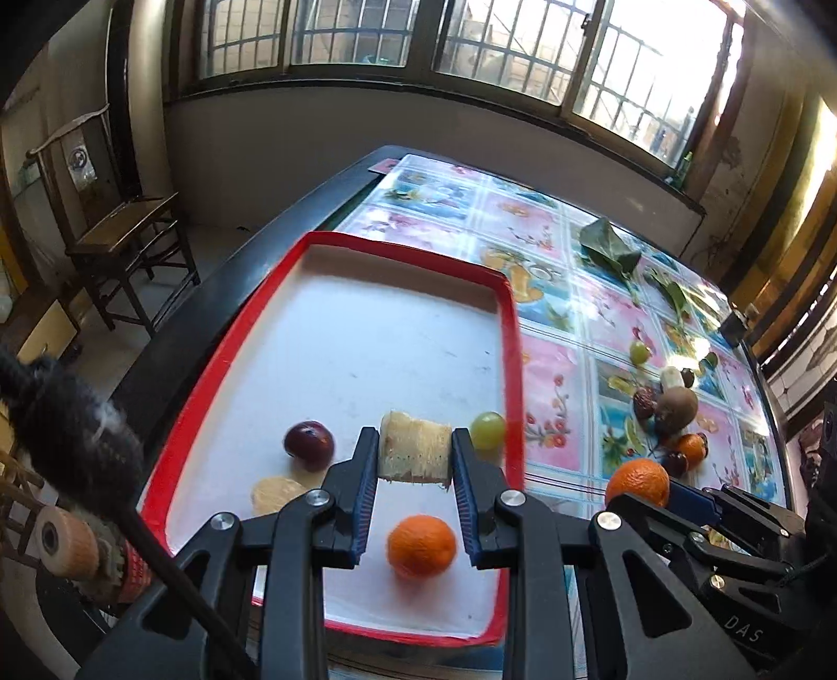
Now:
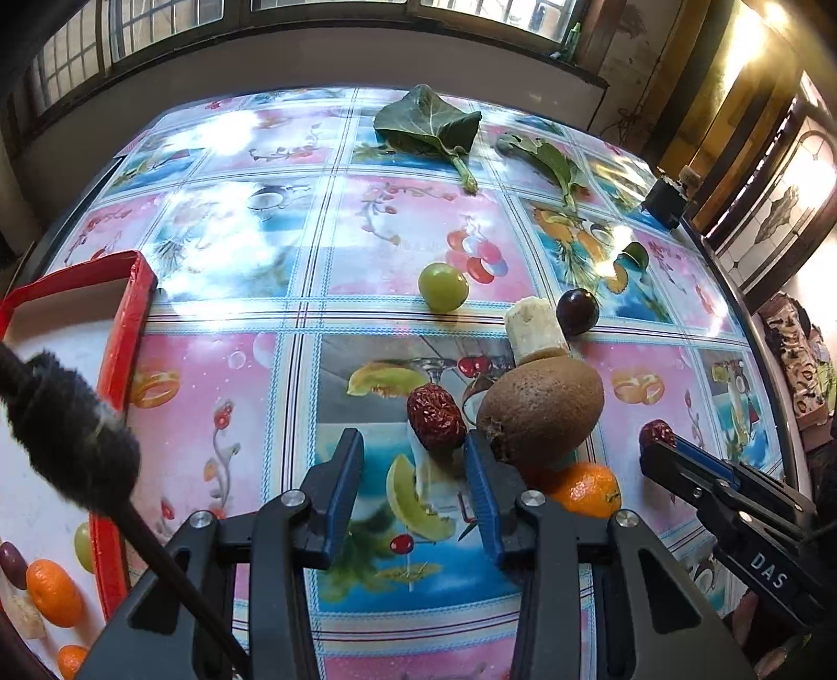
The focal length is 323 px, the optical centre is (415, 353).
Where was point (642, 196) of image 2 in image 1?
[719, 323]
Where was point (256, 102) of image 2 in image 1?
[496, 185]
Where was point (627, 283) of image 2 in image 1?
[704, 374]
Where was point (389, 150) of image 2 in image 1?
[592, 263]
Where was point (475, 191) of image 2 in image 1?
[638, 305]
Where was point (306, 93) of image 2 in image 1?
[529, 193]
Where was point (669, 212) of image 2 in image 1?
[734, 335]
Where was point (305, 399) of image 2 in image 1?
[594, 383]
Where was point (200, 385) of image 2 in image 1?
[543, 362]
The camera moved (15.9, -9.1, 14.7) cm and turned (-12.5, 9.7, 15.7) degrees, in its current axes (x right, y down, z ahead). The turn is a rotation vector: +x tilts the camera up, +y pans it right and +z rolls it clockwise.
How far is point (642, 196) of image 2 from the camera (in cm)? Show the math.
Same point in image 1: (719, 323)
Lens distortion: too large to triangulate
Depth ≈ 33.1 cm
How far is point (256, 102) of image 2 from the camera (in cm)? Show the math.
Same point in image 1: (496, 185)
Lens distortion: too large to triangulate
Depth ≈ 27.0 cm
